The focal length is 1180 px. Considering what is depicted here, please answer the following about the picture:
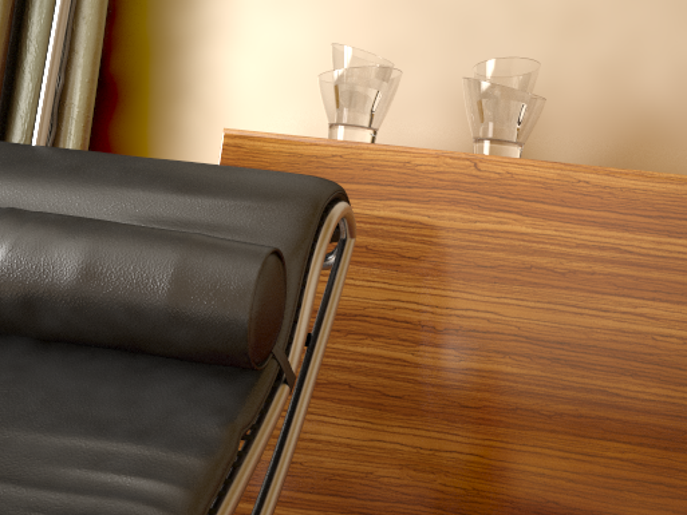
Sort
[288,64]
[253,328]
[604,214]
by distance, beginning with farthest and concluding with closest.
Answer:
1. [288,64]
2. [604,214]
3. [253,328]

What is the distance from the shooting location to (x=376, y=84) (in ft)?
6.88

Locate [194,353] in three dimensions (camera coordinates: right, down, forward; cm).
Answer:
(-15, 10, 126)

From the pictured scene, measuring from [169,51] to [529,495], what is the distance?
48.2 inches

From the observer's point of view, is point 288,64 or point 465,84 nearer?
point 465,84

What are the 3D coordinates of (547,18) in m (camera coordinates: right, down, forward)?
(0.42, -0.49, 2.37)

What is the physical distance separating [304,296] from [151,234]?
0.68 ft

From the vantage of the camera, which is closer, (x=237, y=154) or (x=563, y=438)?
(x=563, y=438)

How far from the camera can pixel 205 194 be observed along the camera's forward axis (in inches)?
56.6

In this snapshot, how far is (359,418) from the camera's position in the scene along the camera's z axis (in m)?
1.97

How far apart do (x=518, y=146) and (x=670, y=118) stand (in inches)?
16.5

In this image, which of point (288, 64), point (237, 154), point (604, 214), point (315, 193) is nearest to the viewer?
point (315, 193)

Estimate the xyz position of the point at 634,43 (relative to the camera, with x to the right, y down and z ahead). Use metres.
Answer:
(0.59, -0.43, 2.33)

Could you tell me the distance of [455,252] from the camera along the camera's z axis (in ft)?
6.39

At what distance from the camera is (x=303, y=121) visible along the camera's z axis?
97.2 inches

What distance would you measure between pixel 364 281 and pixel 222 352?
0.75m

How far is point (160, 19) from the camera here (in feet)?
8.36

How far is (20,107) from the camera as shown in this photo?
226cm

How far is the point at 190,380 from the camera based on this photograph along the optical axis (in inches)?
51.0

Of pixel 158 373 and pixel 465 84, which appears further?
pixel 465 84

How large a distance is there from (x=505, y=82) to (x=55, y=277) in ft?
3.38

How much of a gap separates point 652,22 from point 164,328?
4.74ft

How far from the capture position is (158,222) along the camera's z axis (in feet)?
4.65
